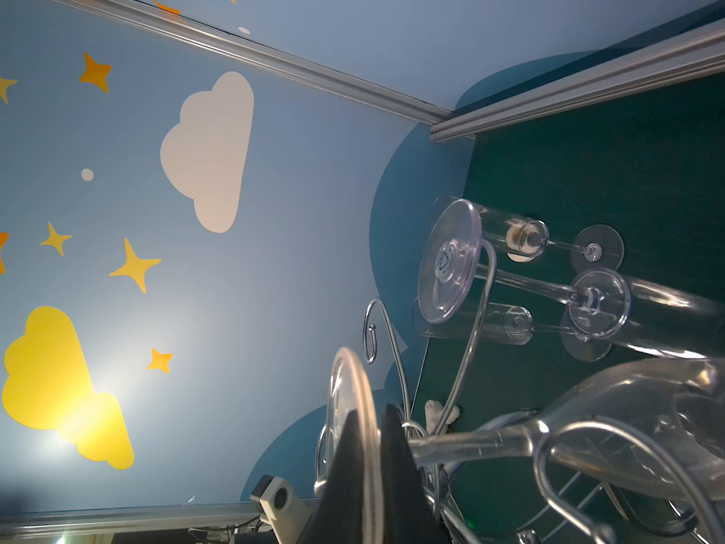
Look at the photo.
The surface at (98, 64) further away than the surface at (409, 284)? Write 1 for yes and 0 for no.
0

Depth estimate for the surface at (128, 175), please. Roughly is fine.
609 mm

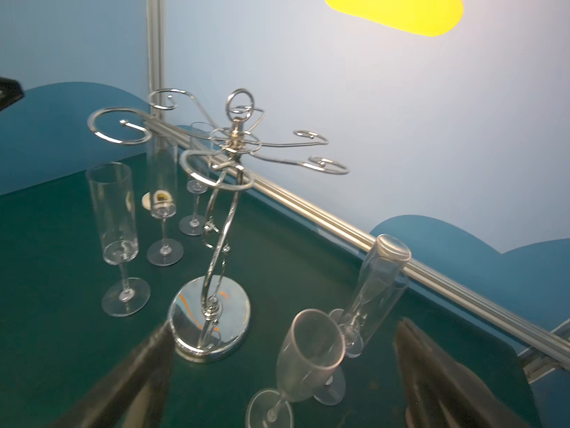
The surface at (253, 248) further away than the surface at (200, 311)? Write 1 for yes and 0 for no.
1

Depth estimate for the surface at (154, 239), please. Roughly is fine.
539 mm

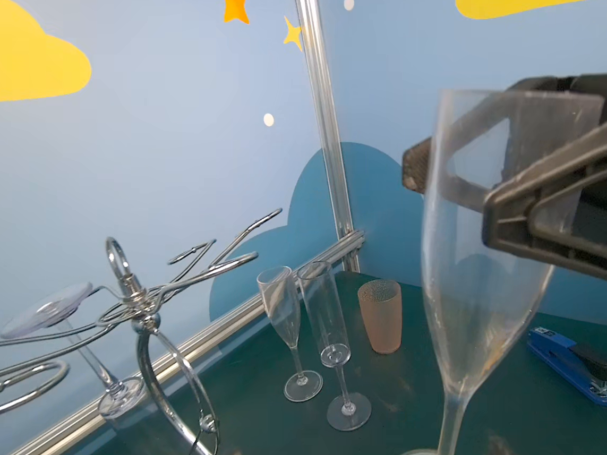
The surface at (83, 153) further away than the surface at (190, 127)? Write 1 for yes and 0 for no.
0

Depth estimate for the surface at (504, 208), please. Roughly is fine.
89 mm

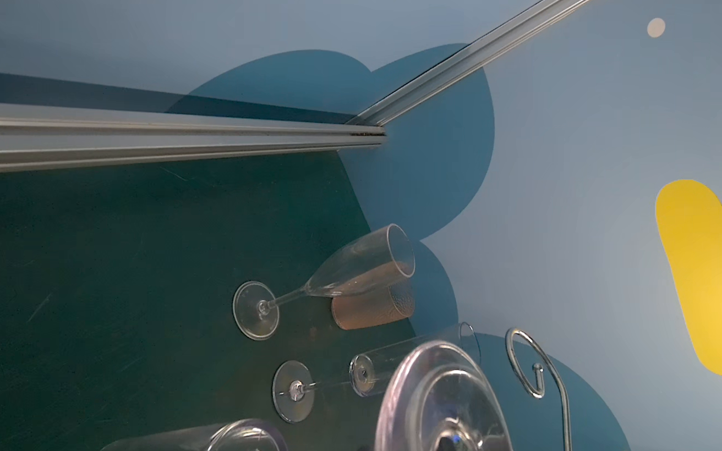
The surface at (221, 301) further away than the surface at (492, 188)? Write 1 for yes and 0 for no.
0

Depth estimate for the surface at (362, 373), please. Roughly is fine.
405 mm

